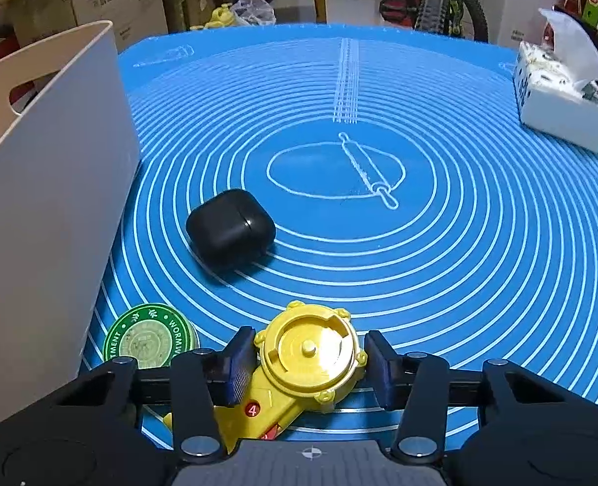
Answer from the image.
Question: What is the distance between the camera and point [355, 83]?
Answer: 33.6 cm

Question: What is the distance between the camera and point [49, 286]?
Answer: 13.6 cm

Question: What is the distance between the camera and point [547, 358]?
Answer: 15.4 cm

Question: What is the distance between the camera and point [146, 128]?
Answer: 30.8 cm

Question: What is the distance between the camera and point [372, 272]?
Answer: 19.6 cm

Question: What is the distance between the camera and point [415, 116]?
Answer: 29.3 cm

